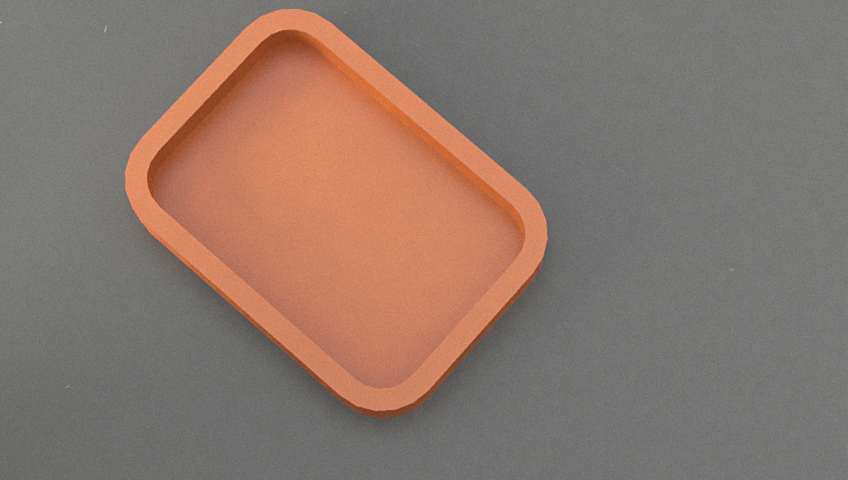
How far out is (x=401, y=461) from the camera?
25.41 inches

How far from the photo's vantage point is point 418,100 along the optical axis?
0.655m

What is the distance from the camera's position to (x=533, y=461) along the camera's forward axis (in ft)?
2.117

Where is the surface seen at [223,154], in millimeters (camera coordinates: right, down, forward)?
(-65, -28, 665)

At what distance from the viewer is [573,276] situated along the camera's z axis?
2.160ft

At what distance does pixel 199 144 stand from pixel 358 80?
0.056 metres

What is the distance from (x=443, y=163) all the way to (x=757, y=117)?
104 millimetres

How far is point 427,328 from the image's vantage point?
2.138ft

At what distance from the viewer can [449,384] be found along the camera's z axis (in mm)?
651

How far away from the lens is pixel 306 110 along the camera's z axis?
668 millimetres

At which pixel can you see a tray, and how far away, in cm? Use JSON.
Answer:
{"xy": [337, 212], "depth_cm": 66.0}

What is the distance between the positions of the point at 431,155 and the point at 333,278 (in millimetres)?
51

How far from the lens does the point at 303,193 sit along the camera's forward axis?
0.662 metres

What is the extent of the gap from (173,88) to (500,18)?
4.35 inches

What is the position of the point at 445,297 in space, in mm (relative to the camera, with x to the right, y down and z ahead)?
(7, 18, 654)
